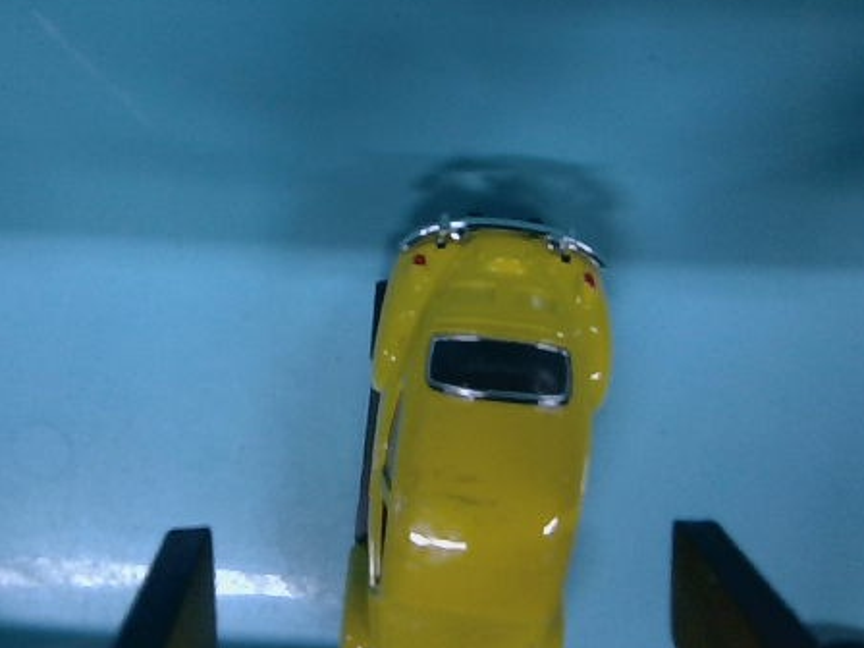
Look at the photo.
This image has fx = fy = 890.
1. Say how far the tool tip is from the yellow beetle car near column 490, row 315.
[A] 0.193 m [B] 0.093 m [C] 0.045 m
C
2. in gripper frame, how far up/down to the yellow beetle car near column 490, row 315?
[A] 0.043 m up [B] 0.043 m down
A
